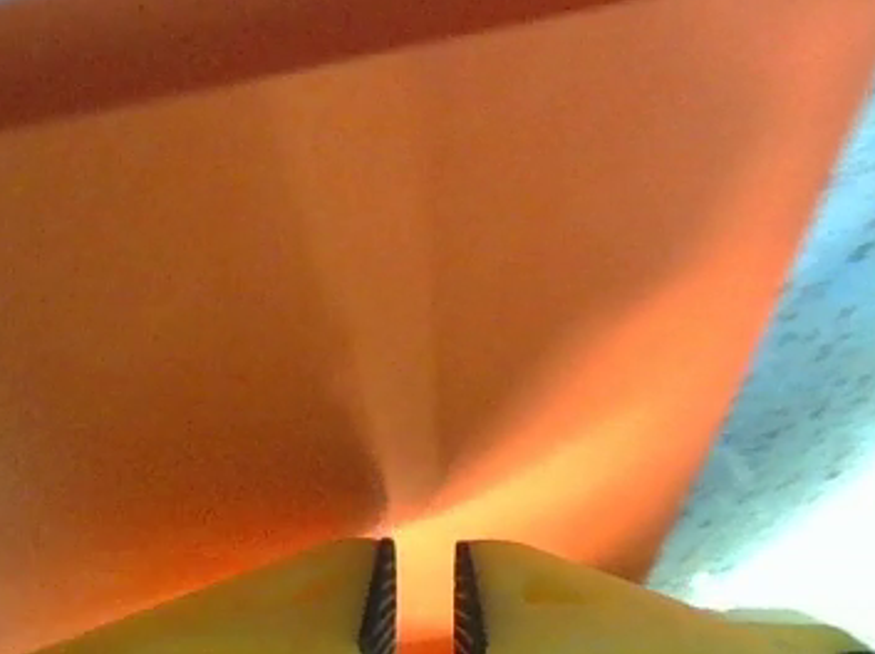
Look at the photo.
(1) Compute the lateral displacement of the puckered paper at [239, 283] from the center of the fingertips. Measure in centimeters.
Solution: Left by 1.4 cm
